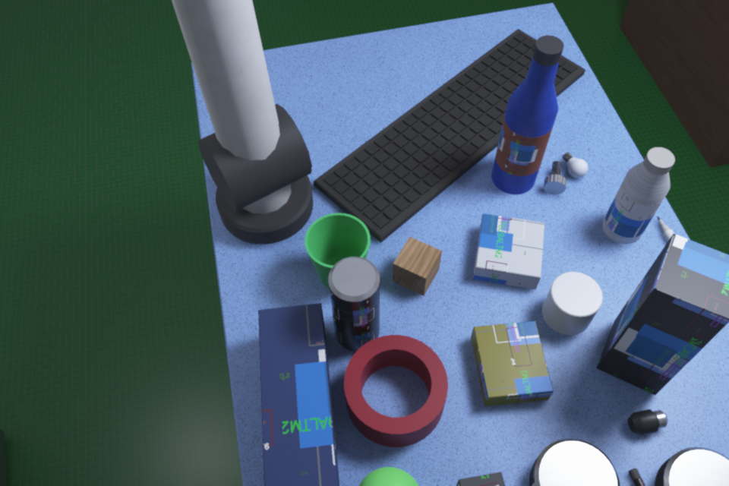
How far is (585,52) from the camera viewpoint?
2173 mm

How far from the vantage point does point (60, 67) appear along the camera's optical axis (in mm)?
2171

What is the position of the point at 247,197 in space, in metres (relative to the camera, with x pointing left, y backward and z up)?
(0.136, -0.784, 0.054)

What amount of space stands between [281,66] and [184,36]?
0.401 m

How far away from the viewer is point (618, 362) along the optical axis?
73.7cm

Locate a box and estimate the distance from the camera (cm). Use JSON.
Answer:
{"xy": [669, 315], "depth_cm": 62.9}

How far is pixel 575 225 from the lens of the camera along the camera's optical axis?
877 mm

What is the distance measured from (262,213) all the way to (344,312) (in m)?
0.215

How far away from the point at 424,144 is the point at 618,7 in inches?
66.86

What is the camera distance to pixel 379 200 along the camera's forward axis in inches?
34.77

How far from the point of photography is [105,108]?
2070 millimetres

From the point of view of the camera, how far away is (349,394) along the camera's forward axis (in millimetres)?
709

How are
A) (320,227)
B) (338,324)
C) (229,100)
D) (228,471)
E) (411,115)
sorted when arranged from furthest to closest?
(228,471) → (411,115) → (320,227) → (338,324) → (229,100)

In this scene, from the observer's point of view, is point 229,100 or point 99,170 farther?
point 99,170

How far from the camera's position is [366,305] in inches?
27.17

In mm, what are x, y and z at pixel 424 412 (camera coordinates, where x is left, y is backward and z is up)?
(-62, -697, -176)

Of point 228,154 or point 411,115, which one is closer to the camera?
point 228,154

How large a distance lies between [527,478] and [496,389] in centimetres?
9.6
